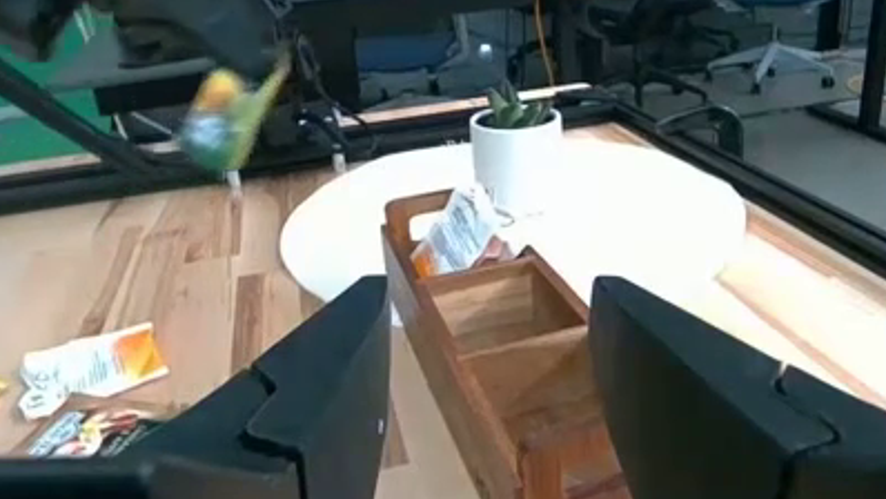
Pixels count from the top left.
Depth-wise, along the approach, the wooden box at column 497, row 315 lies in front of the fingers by 26 centimeters.
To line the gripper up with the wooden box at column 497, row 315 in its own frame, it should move 2 centimeters to the right and 16 centimeters down.
